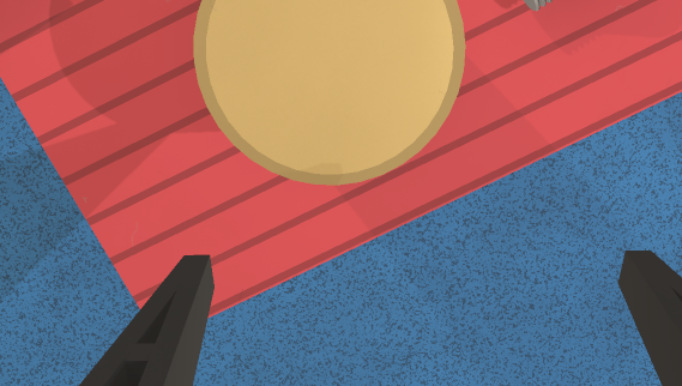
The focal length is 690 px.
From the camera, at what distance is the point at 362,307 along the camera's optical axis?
32.1 centimetres

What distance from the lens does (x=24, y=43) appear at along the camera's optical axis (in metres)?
0.288

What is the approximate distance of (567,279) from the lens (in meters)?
0.320

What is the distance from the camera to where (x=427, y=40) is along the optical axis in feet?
0.599

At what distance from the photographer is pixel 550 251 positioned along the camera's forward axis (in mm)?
316

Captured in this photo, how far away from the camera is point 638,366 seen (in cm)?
33.2

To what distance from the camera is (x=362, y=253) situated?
1.032ft

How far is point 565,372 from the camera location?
13.05 inches

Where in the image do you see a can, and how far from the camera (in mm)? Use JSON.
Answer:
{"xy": [329, 47], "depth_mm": 182}

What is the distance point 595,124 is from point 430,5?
15.1 centimetres

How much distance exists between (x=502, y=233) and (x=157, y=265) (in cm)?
15.6

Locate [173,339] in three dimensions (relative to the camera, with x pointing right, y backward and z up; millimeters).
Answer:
(-24, -99, -21)

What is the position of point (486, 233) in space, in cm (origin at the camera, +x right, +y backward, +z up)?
(6.6, -31.3, -1.8)

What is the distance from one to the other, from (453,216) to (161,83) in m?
0.140

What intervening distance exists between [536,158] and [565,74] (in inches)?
1.52
